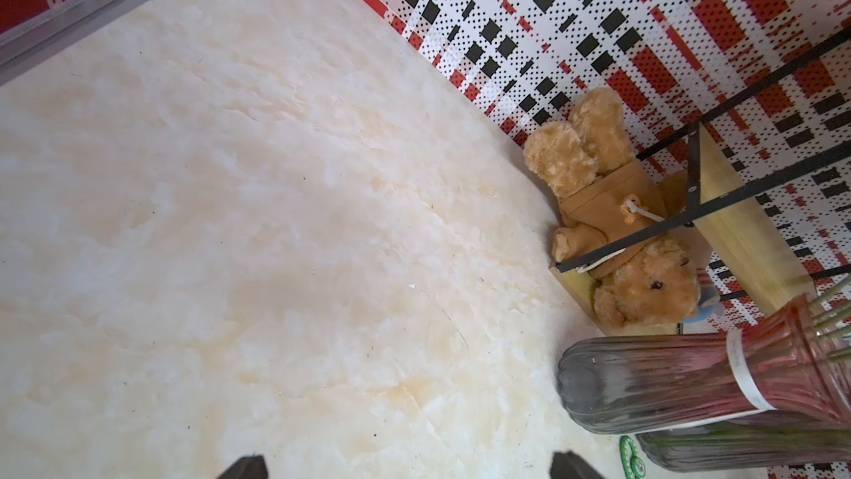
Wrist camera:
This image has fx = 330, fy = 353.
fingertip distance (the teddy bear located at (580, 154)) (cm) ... 44.5
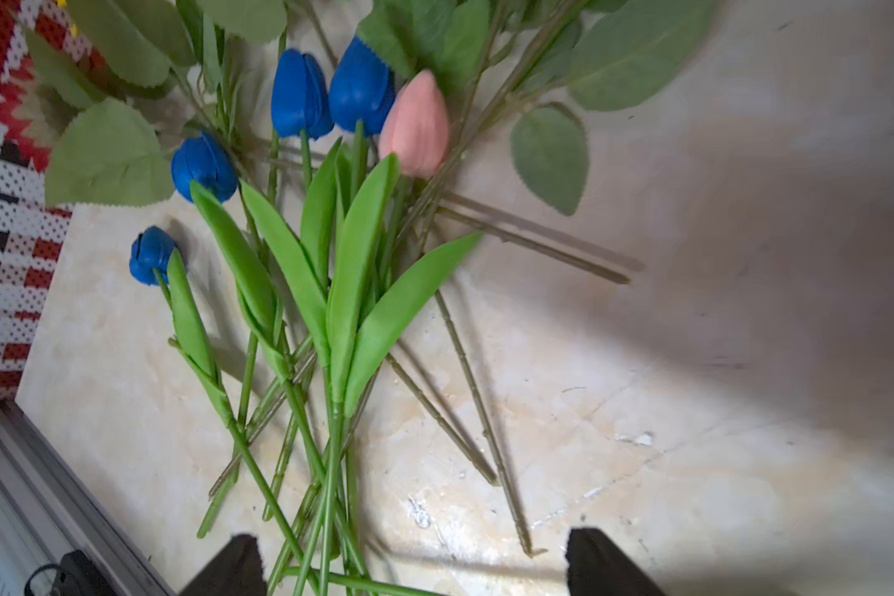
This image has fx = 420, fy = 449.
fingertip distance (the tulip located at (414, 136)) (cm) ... 16.8
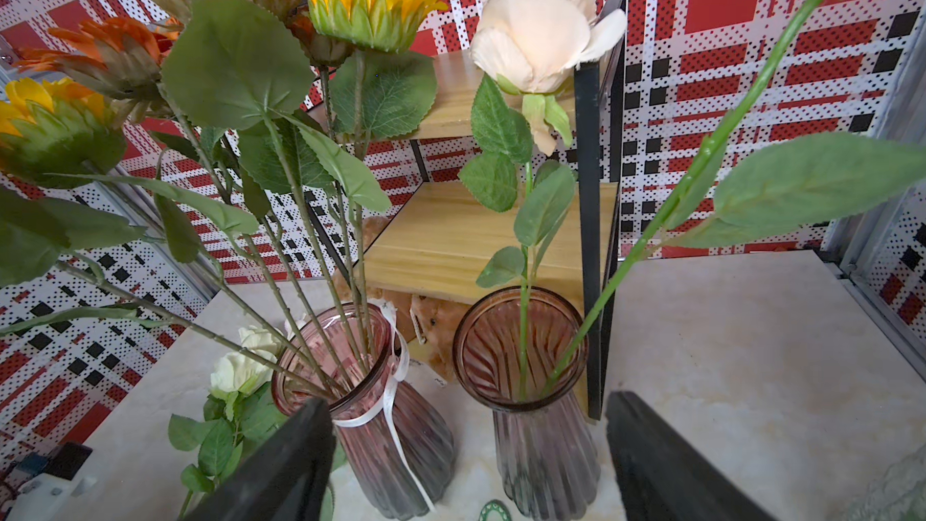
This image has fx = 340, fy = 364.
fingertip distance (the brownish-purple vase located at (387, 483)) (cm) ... 29.7
